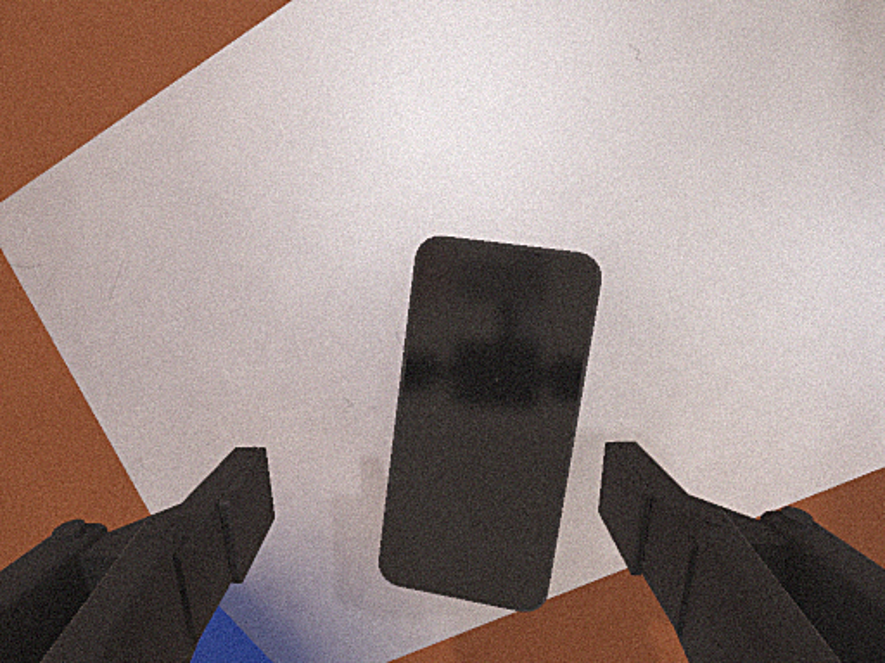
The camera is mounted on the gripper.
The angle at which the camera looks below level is 81 deg.
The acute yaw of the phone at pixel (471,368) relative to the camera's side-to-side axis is 83 deg.
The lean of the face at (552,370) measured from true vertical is 90 deg.
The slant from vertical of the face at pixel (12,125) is 90 deg.
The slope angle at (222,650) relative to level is 90 deg.
